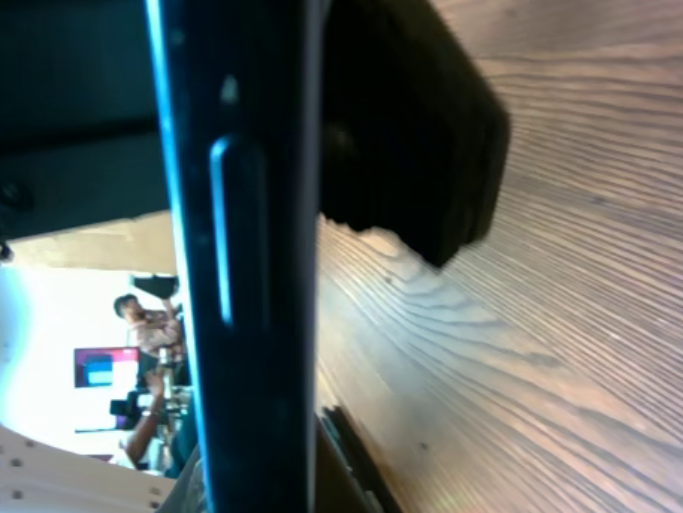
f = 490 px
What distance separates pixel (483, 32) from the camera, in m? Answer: 0.352 m
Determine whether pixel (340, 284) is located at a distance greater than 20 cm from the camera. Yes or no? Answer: yes
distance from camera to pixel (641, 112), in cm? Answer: 24.7 cm
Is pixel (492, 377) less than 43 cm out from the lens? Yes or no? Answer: yes
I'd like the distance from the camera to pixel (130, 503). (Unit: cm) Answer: 28.8 cm
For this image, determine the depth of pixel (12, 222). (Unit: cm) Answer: 9.8 cm
